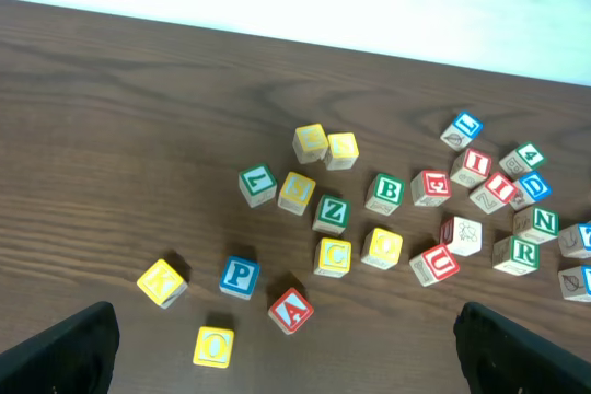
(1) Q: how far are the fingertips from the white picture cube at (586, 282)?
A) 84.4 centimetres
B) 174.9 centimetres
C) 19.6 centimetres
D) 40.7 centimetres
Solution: D
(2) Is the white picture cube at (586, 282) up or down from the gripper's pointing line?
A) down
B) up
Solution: A
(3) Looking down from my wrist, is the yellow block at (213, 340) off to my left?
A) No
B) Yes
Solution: B
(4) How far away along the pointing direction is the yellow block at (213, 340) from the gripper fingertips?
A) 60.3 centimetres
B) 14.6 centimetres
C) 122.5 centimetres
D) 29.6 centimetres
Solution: B
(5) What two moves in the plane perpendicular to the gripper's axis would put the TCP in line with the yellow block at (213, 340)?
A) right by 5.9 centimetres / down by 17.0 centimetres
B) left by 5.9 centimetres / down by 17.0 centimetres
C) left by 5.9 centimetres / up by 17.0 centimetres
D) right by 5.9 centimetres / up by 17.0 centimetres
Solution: B
